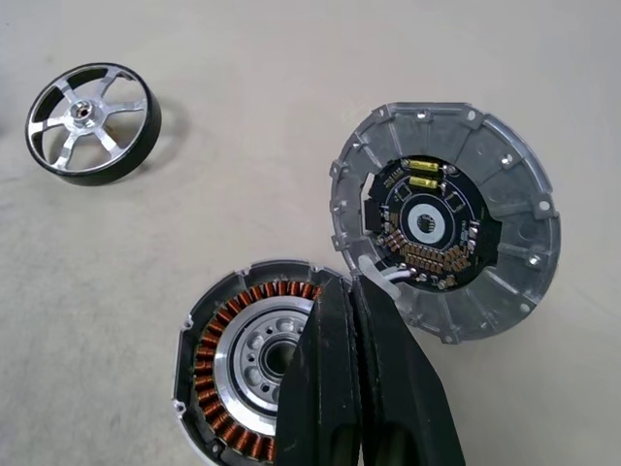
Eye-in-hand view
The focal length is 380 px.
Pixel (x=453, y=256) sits 128 millimeters from the camera.
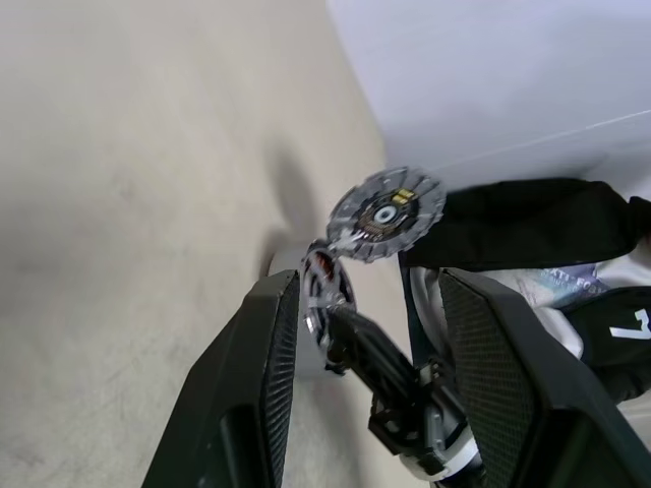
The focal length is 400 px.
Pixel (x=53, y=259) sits 126 millimeters from the camera.
